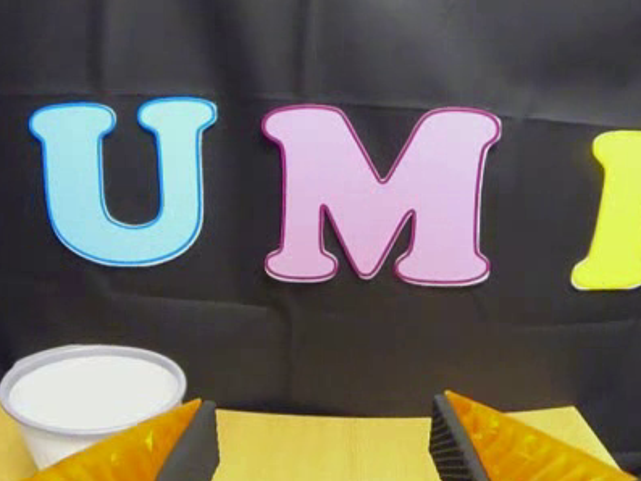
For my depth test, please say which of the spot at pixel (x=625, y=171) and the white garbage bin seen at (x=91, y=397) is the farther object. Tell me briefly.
My answer is the spot at pixel (x=625, y=171).
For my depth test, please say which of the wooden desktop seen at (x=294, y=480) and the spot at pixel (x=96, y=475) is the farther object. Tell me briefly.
My answer is the wooden desktop seen at (x=294, y=480).
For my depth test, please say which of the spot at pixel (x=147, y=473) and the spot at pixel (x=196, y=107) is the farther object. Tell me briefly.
My answer is the spot at pixel (x=196, y=107).
